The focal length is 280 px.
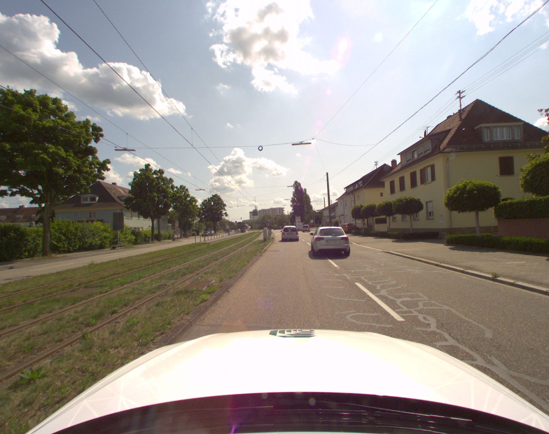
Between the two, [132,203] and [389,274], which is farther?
[132,203]

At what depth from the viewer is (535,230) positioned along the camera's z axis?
1340cm

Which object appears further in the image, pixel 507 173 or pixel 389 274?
pixel 507 173

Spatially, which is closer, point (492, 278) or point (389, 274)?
point (492, 278)

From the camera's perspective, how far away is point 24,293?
8.36m

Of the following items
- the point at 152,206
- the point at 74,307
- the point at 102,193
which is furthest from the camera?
the point at 102,193

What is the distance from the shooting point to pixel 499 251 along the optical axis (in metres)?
11.0

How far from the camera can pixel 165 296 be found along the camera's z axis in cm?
660

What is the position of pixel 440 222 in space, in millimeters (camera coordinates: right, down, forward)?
(13631, 447, 21901)

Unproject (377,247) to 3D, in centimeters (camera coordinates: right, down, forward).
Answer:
(660, 191, 1718)

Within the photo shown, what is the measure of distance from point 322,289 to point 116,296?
16.8 feet

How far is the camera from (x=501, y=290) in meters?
5.75

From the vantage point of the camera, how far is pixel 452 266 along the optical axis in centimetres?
868

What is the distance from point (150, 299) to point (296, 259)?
7327 millimetres

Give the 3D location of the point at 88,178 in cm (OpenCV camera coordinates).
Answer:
(-1527, -307, 2364)

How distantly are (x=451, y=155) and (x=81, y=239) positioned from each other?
3474 cm

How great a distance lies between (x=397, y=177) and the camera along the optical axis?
29.6 m

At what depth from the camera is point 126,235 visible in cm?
3548

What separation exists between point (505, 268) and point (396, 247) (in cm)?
811

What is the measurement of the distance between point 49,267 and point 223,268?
40.7ft

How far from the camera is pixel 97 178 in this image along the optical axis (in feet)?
86.1

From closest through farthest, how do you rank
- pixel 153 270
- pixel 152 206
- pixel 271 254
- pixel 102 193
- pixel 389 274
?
pixel 389 274 < pixel 153 270 < pixel 271 254 < pixel 152 206 < pixel 102 193

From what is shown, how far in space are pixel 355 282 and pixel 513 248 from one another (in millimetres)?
8596
